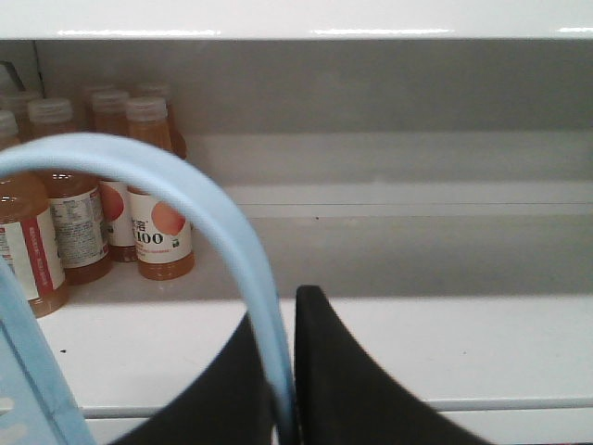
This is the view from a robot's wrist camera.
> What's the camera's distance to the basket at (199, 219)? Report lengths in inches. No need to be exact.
Close to 3 in.
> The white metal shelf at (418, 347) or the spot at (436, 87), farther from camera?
The spot at (436, 87).
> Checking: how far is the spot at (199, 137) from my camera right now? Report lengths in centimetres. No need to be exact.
Close to 63 cm.
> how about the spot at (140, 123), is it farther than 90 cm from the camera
Nope
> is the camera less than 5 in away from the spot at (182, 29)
Nope
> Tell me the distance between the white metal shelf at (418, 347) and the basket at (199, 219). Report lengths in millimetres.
Just about 369 mm.
